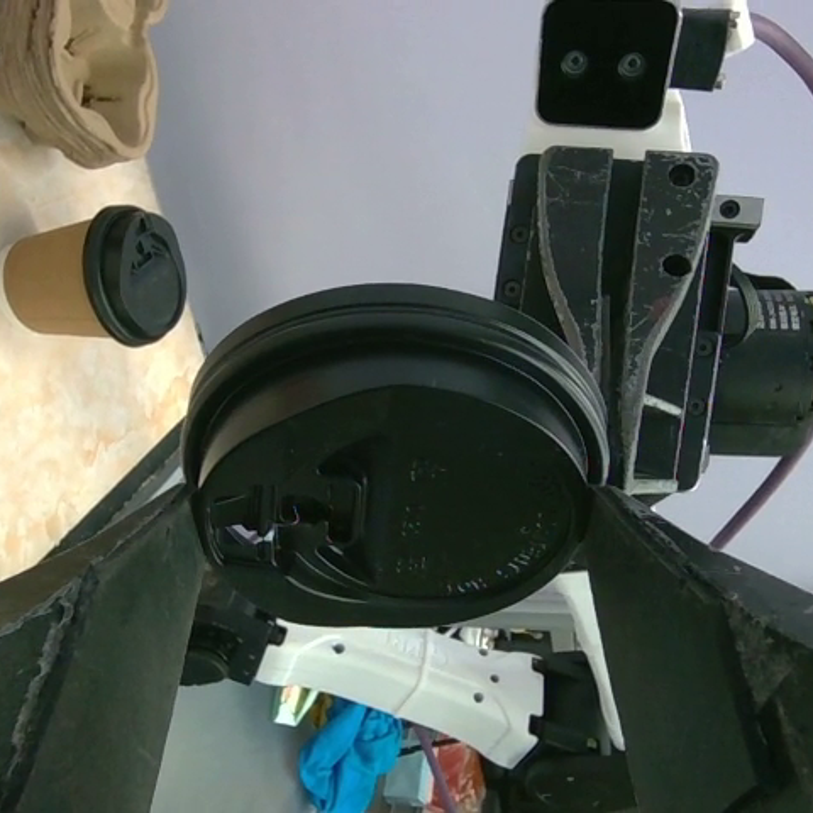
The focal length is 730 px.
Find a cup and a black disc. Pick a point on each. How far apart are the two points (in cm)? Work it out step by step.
Cup: at (88, 278), depth ≈ 43.3 cm
Black disc: at (393, 441), depth ≈ 12.7 cm
Difference in the image plane ≈ 19.8 cm
Depth difference = 43.3 - 12.7 = 30.6 cm
Distance = √(difference in the image plane² + depth difference²) = √(19.8² + 30.6²) = 36.4 cm
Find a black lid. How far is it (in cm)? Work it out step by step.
Location: (134, 270)
Edges: (119, 206), (150, 341)
Apparent size = √((150 - 119)² + (341 - 206)²) = 139 px
Actual size ≈ 8.5 cm
Distance from the camera = focal length · actual size / apparent size = 730 · 8.5 / 139 = 44.6 cm
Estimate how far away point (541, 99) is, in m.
0.246
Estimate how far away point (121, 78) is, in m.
0.516
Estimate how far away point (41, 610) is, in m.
0.083
